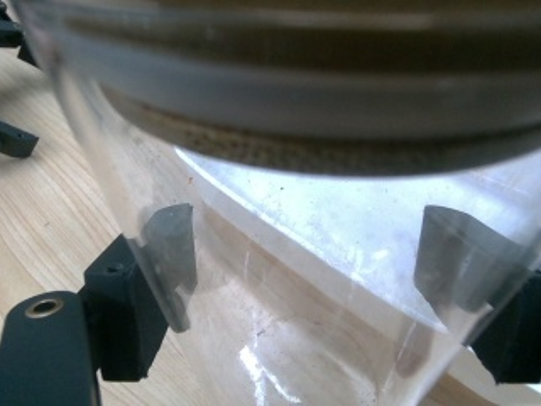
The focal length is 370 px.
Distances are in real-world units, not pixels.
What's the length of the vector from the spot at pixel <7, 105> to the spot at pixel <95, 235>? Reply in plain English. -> A straight line from the spot at pixel <7, 105> to the spot at pixel <95, 235> would be 181mm long.
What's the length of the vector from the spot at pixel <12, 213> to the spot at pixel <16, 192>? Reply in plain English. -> A straight line from the spot at pixel <12, 213> to the spot at pixel <16, 192> would be 20mm long.
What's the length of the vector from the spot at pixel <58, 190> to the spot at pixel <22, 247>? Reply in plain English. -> A straight line from the spot at pixel <58, 190> to the spot at pixel <22, 247> would be 45mm long.
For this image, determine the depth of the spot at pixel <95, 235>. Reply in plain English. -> The z-distance from the camera to the spot at pixel <95, 235> is 229mm.
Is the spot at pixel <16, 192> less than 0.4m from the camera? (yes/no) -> yes
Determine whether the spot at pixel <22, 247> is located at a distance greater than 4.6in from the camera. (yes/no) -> yes
